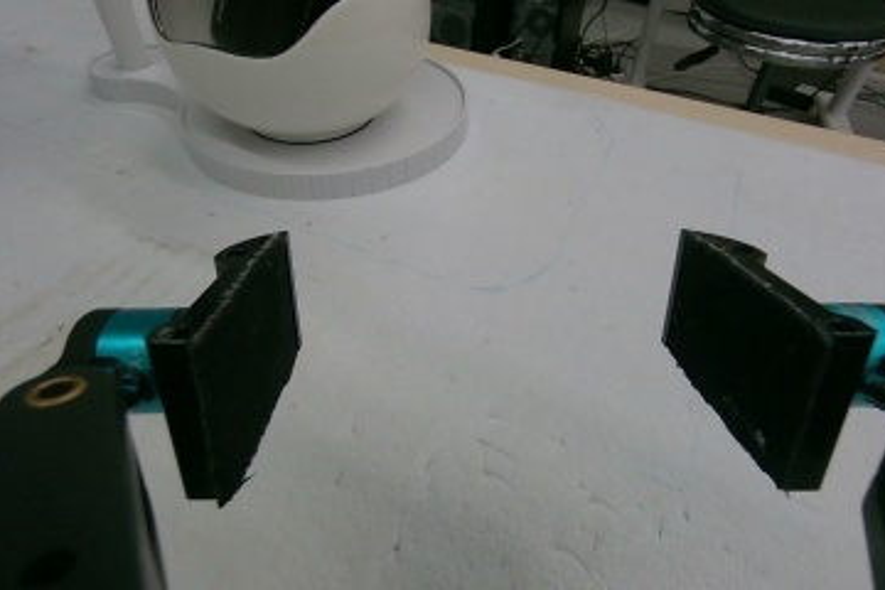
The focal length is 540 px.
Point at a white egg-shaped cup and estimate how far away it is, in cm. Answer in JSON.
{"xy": [308, 94], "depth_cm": 23.9}
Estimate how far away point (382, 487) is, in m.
0.17
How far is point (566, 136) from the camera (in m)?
0.32
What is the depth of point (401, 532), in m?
0.16
